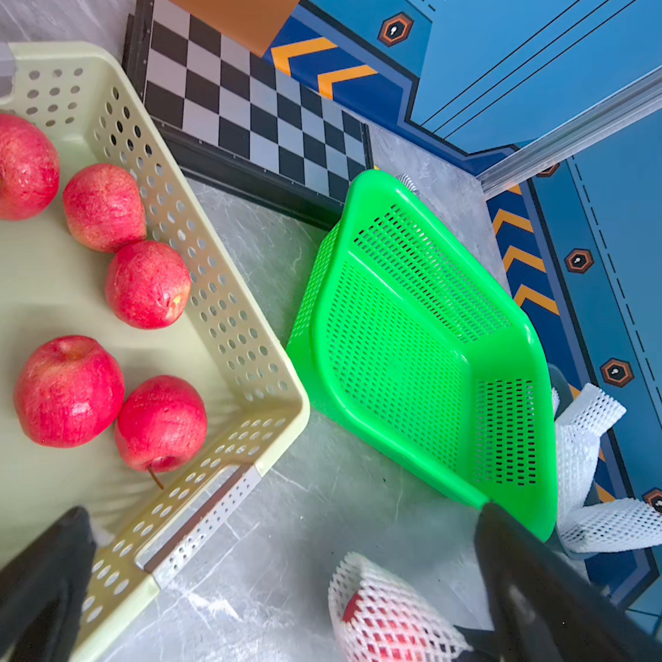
The bare red apple near (148,276) lies ahead of the gripper tips, along the gripper axis, by 19.0 cm.
The side offset from the fingertips to the bare red apple near (148,276) works out to 9.6 cm to the left.
